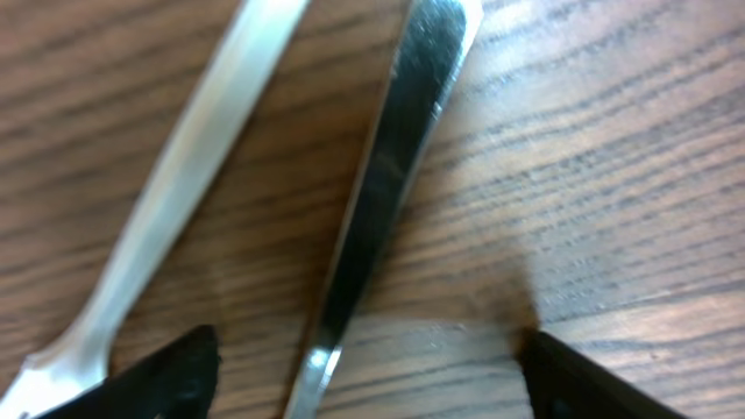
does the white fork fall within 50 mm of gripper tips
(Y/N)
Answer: N.
